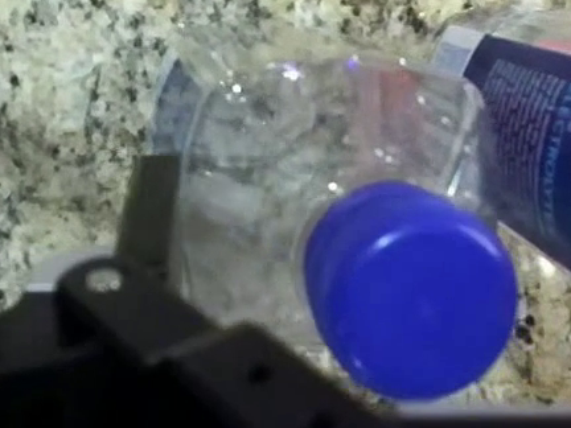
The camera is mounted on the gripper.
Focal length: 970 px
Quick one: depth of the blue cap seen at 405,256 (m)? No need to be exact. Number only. 0.14
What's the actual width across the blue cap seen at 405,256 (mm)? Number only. 30
